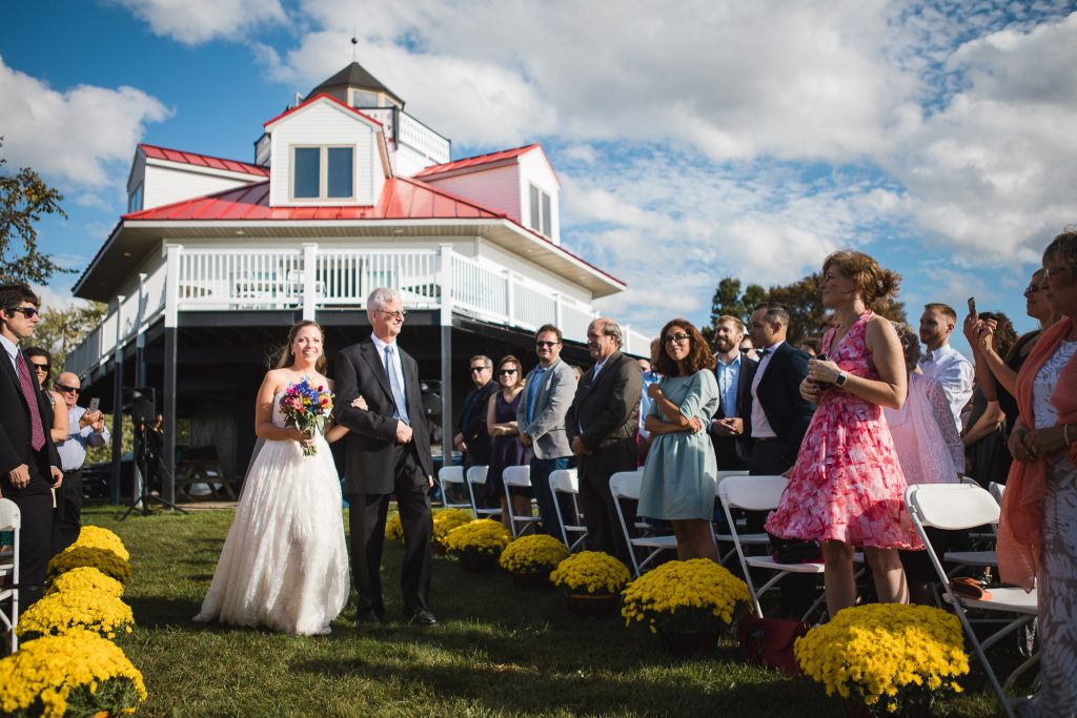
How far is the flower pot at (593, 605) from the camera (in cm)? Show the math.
Edges: (568, 603), (617, 604)
Actual span ~ 32.7 cm
Apparent span = sqrt((617 - 568)**2 + (604 - 603)**2) = 49 px
Focal length ~ 830 px
Distance from the camera = focal length * actual span / apparent span = 830 * 32.7 / 49 = 553.9 cm
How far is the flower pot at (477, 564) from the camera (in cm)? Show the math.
Edges: (459, 562), (497, 565)
Actual span ~ 35.1 cm
Apparent span = sqrt((497 - 459)**2 + (565 - 562)**2) = 38 px
Distance from the camera = focal length * actual span / apparent span = 830 * 35.1 / 38 = 766.7 cm
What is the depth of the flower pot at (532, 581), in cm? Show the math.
Edges: (511, 576), (550, 573)
Actual span ~ 31.3 cm
Apparent span = sqrt((550 - 511)**2 + (576 - 573)**2) = 39 px
Distance from the camera = focal length * actual span / apparent span = 830 * 31.3 / 39 = 666.1 cm
